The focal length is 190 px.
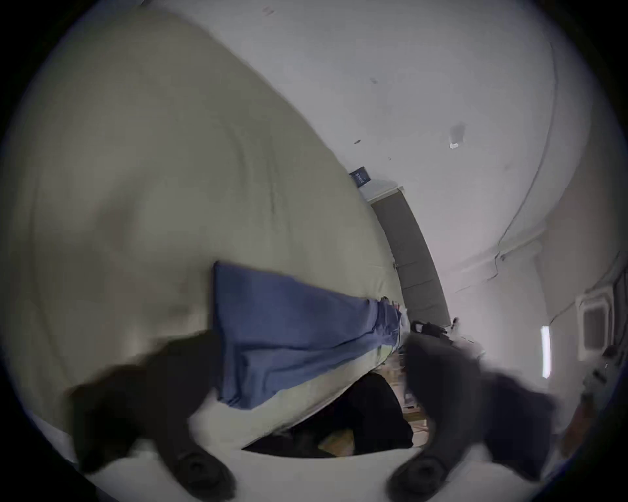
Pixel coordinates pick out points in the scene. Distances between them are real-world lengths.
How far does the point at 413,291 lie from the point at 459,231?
2.183 metres

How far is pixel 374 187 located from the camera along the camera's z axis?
1500mm

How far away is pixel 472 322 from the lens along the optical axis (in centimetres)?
374.5

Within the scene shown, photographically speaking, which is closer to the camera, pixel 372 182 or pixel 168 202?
pixel 168 202

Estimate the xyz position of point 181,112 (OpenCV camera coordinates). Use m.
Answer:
(-0.188, -0.197, 0.166)

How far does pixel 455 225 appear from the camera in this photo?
2214 millimetres

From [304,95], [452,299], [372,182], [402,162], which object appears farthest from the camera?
[452,299]

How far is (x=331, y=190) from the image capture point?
0.641 m

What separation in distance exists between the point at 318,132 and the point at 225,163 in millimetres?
1012

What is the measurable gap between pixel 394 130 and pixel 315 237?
1.147 metres

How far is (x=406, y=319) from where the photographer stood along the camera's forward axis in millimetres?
1027

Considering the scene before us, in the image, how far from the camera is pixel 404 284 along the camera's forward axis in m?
1.164

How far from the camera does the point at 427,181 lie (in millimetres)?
1471

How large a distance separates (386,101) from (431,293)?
4.103 ft

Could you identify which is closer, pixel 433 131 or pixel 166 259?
pixel 166 259

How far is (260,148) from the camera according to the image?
0.318m

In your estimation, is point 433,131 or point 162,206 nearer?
point 162,206

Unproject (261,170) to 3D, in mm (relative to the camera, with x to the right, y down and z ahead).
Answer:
(-93, -144, 299)

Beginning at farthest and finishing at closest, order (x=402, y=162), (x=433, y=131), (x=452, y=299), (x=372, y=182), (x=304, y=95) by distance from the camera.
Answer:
(x=452, y=299)
(x=372, y=182)
(x=402, y=162)
(x=433, y=131)
(x=304, y=95)

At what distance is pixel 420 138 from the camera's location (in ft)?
3.452

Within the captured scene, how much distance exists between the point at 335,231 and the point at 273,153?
260 mm

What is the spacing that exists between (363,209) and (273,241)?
93.9cm

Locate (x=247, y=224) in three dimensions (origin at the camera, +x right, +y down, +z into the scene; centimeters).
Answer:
(-8.6, -3.5, 22.9)
